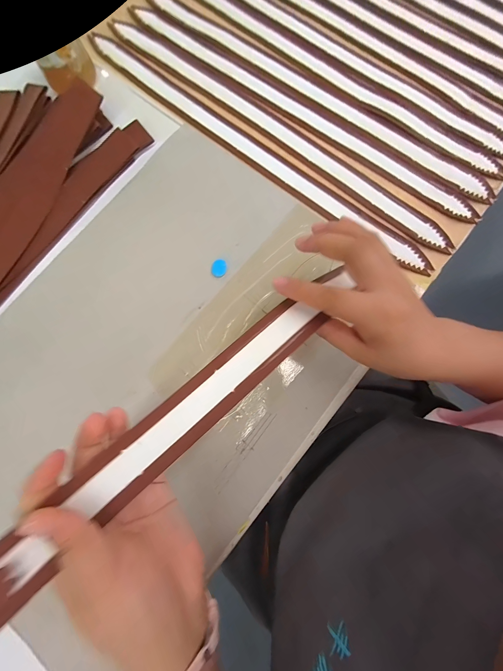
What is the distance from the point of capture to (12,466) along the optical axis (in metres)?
0.338

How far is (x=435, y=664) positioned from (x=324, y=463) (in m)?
0.216

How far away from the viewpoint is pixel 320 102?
38.6 cm

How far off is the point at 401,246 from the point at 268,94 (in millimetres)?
279

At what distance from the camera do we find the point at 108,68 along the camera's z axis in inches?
15.64

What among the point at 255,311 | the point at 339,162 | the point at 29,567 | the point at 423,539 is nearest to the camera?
the point at 29,567

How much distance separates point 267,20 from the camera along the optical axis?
0.414 meters

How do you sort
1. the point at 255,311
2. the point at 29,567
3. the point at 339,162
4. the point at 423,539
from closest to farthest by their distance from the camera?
1. the point at 29,567
2. the point at 423,539
3. the point at 255,311
4. the point at 339,162

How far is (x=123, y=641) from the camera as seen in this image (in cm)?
14.6

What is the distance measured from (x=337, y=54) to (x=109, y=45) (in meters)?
0.328

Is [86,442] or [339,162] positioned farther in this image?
[339,162]

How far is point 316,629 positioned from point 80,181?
49.4cm

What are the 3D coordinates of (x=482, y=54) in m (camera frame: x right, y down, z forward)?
(0.329, -0.399, 0.400)

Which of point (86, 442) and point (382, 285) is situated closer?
point (86, 442)

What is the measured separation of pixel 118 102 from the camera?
380mm

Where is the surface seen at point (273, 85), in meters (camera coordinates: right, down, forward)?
(0.031, -0.349, 0.392)

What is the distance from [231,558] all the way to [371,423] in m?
0.282

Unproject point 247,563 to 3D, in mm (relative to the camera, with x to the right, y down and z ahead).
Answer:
(-6, 320, 395)

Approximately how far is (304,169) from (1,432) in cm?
49.9

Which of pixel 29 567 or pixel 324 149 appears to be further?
pixel 324 149

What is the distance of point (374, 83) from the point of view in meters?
0.390

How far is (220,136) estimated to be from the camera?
37.5 cm

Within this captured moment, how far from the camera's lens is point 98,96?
1.166 ft
